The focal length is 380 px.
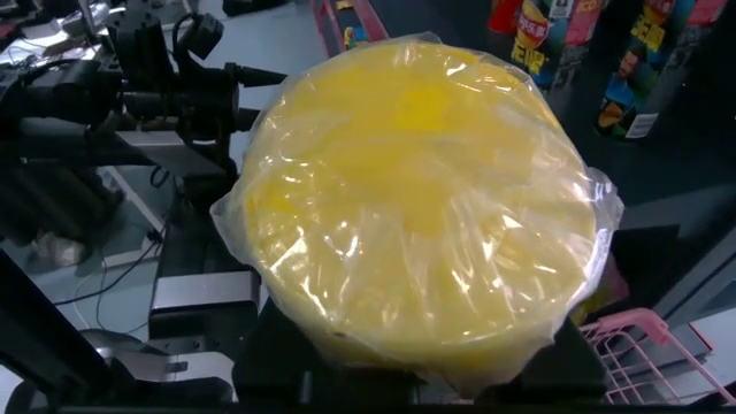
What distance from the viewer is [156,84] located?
448mm

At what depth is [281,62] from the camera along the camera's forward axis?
2.36 metres

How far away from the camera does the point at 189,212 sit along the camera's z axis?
0.60m

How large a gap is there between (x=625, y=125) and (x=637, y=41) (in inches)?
3.63

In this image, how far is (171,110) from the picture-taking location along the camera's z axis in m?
0.47

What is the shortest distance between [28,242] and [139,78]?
5.359 feet

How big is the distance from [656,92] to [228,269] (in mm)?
564

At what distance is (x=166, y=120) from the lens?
1.581ft

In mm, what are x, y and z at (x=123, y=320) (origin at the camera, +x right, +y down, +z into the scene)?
(-906, 420, 1396)

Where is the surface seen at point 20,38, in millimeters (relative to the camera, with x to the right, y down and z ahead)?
(-1310, -641, 1418)

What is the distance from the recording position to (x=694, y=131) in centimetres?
45.4

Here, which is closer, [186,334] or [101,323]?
[186,334]

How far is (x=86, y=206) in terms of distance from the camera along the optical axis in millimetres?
1579

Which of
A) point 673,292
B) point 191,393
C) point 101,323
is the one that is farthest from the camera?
point 101,323

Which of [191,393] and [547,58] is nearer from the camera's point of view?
[547,58]

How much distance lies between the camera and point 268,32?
2.66 m

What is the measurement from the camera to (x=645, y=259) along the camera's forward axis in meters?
0.57

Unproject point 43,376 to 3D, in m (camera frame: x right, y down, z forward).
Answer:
(-0.252, 0.131, 0.292)

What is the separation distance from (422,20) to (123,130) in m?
0.55

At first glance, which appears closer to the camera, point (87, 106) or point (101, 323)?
point (87, 106)

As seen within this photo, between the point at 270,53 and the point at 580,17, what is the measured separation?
2443 mm

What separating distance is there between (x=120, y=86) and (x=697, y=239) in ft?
2.48

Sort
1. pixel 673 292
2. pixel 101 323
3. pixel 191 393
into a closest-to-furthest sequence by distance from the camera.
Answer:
1. pixel 191 393
2. pixel 673 292
3. pixel 101 323
